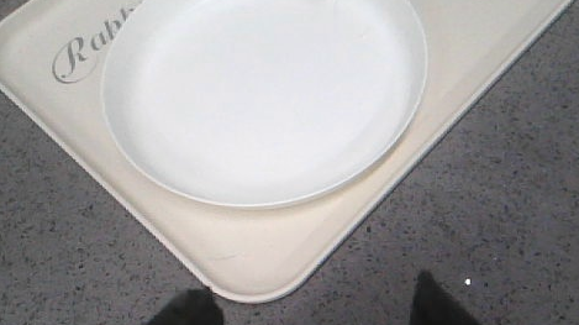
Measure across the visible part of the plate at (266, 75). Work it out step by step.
Actual size ≈ 18.3 cm
Edges: (103, 77), (425, 77)
Size in pixels = 425 - 103 = 322 px
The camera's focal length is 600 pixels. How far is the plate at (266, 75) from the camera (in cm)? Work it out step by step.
Distance from the camera = focal length · actual size / size in pixels = 600 · 18.3 / 322 = 34.1 cm
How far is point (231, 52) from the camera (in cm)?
37.0
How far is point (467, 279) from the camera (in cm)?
29.1
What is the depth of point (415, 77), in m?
0.339
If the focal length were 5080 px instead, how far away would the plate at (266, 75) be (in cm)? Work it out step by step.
Distance from the camera = focal length · actual size / size in pixels = 5080 · 18.3 / 322 = 288.7 cm
